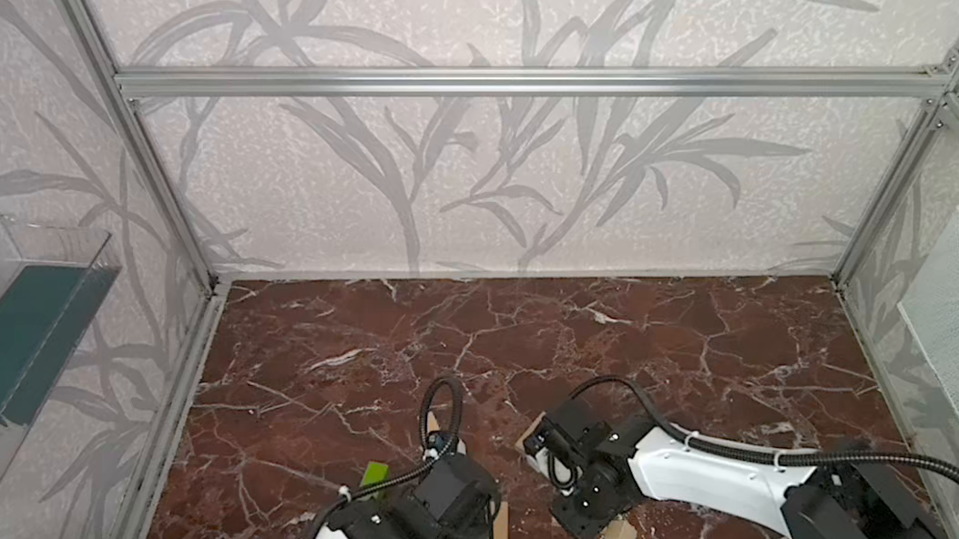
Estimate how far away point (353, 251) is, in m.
1.246
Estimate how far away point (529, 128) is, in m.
1.060
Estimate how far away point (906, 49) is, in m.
0.954
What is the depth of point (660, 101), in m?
1.025
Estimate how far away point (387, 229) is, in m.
1.210
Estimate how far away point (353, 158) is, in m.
1.096
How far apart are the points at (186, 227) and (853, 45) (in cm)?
108.9
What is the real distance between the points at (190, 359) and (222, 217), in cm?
25.4
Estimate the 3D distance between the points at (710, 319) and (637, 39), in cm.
48.8
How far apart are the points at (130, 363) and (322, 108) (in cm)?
49.8
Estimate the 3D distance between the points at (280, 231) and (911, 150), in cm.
105.1
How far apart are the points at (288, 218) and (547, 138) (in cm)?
47.5
